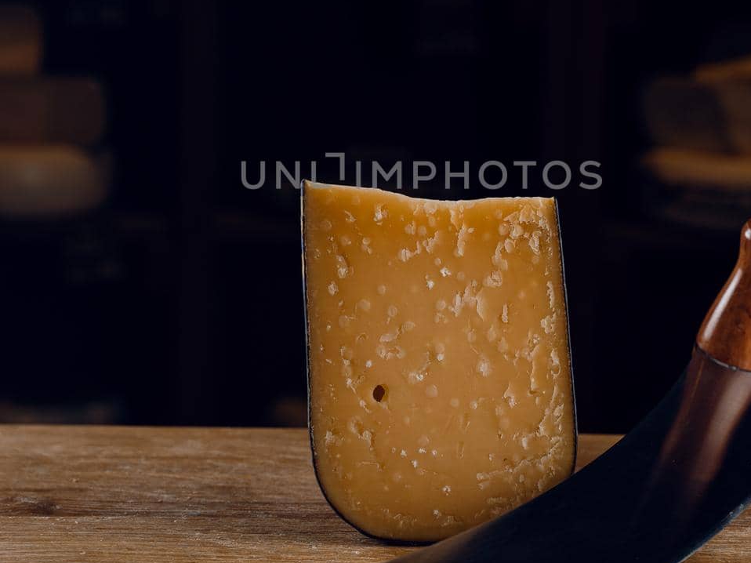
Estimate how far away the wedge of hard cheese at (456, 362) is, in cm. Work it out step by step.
Opposite edges: (429, 198), (429, 542)
Real size ≈ 16.8 cm
Apparent size = 542 − 198 = 344 px
Focal length ≈ 1180 px
Distance = focal length × real size / apparent size = 1180 × 16.8 / 344 = 57.6 cm
